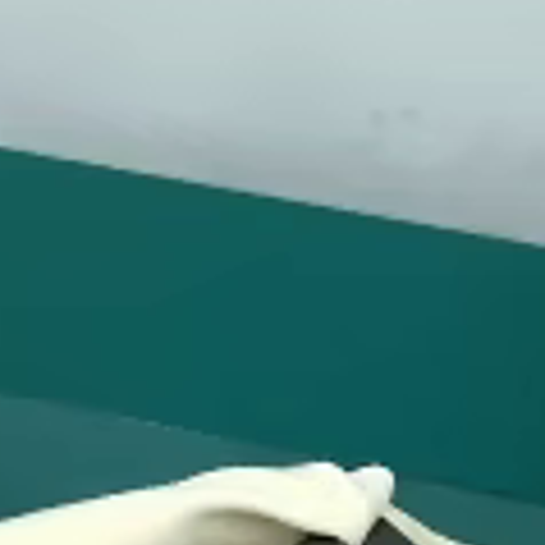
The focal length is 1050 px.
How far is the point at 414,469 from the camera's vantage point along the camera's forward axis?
0.815 m

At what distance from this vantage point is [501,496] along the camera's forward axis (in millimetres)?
791

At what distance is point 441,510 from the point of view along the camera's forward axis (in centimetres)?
78.3

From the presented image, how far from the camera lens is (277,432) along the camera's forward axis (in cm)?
83.5
